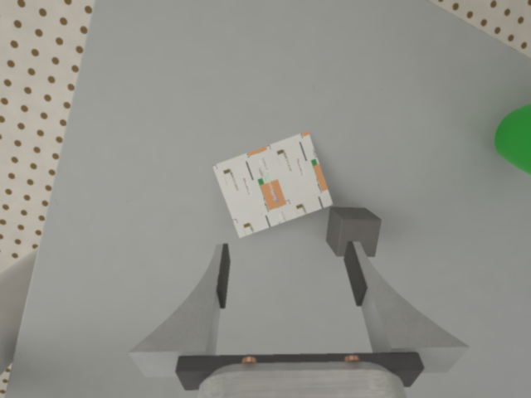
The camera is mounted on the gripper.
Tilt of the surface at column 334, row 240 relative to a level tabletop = 89°
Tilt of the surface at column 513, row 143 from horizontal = 76°
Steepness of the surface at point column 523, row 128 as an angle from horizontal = 78°
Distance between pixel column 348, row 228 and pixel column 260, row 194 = 8 cm
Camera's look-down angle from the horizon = 73°
